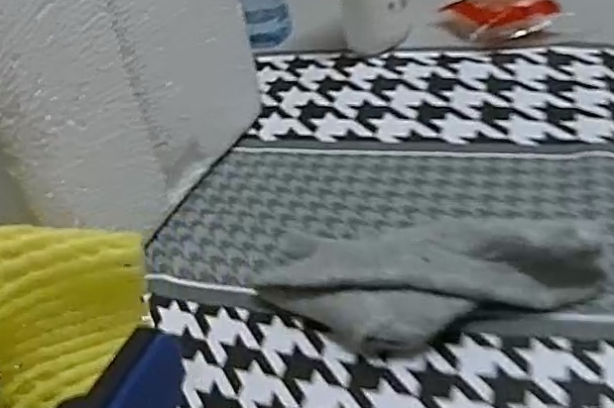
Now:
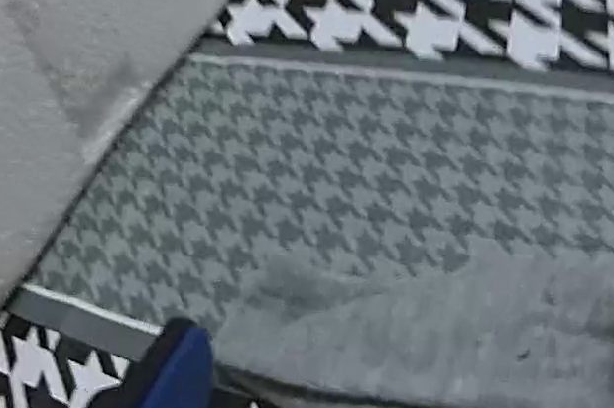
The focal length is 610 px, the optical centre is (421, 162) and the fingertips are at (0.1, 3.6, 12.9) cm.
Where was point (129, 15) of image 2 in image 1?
[198, 112]
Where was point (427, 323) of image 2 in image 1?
[372, 247]
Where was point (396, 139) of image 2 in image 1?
[367, 185]
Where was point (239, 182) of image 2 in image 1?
[270, 212]
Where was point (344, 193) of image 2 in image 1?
[335, 213]
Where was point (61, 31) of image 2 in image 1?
[161, 115]
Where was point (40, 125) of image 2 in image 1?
[145, 170]
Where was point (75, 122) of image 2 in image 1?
[165, 174]
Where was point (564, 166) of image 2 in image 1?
[470, 192]
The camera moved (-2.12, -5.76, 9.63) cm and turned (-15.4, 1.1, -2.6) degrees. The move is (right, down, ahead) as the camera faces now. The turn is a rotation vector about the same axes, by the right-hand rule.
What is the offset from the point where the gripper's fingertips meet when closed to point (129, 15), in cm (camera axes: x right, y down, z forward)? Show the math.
Same point in image 1: (198, 112)
Lens distortion: too large to triangulate
Depth by eye ≈ 16.7 cm
Right of the camera ≈ -8.9 cm
Down from the camera ≈ -4.5 cm
Offset = (right, down, depth) - fingertips = (-8.9, -4.5, 16.7) - (0.1, 3.6, 12.9) = (-9.0, -8.1, 3.8) cm
Between the fingers? no
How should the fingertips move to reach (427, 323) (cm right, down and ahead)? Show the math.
Same point in image 1: (372, 247)
Lens distortion: small
Without the rotation = (372, 247) rotated by (15.4, -1.1, 2.6) degrees = (360, 80)
Parallax in y = 80 - 323 = -243 px
Pixels from centre = 80 - 162 = -82 px
Depth = (focal length · move down - pixels from centre · move ahead) / parallax = (610 · (-5.76) - (-82) · 9.63) / (-243) = (-3513.6 - (-789.66)) / (-243) = -2723.94 / (-243) = 11.2 cm
Right of the camera = (x - centre x) · depth / focal length = (427 - 421) · 11.2 / 610 = 0.1 cm
Down from the camera = (y - centre y) · depth / focal length = (323 - 162) · 11.2 / 610 = 3.0 cm
Offset = (right, down, depth) - fingertips = (0.1, 3.0, 11.2) - (0.1, 3.6, 12.9) = (0.0, -0.6, -1.7) cm
Between the fingers? maybe
